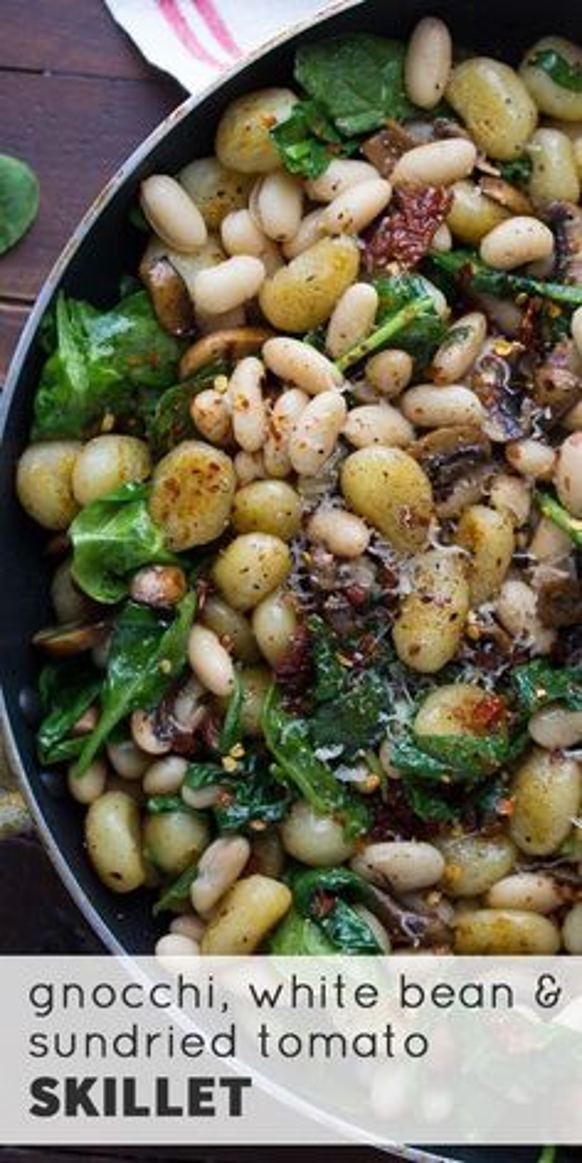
How much jaw opening does the white bean at (247, 405) require? Reply in plain English.

I'd say 7 mm.

what length is the white bean at (247, 405)
Reply in plain English.

around 22 mm

Length of the spinach leaf at (139, 668)? Reply in plain English.

I'd guess 51 mm.

how far between the white bean at (247, 405) and the dark mushroom slice at (223, 348)
Reply in plain English.

Roughly 20 mm.

